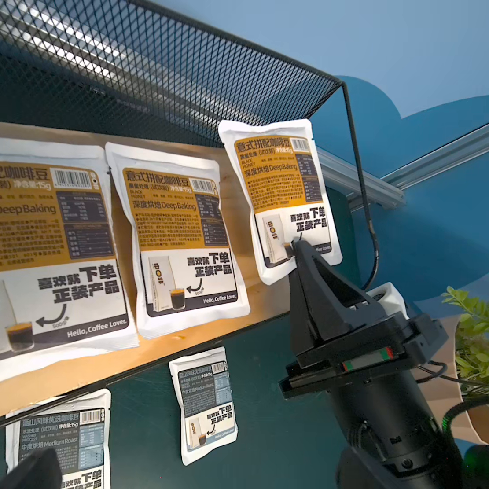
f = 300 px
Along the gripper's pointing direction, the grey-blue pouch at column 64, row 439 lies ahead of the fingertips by 13 centimeters.
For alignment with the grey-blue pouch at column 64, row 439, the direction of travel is left.
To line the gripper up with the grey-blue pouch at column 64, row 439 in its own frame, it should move 13 centimeters to the left and 18 centimeters down.
